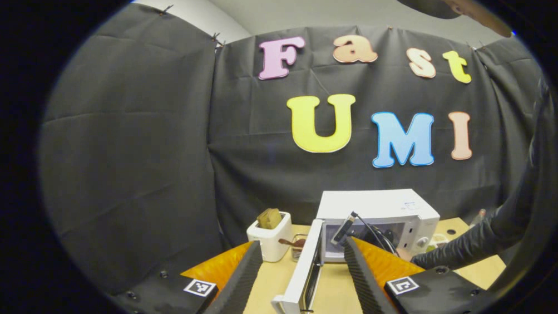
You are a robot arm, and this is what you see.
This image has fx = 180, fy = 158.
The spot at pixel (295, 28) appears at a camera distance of 84.9 centimeters.
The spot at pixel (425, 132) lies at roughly 69.4 centimeters from the camera.
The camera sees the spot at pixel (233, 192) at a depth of 99.8 centimeters.
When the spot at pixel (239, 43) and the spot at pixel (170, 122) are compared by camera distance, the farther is the spot at pixel (239, 43).
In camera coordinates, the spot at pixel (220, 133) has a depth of 97.1 centimeters.
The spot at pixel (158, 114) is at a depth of 66.3 centimeters.
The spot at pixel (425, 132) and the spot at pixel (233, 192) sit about 114.2 centimeters from each other.
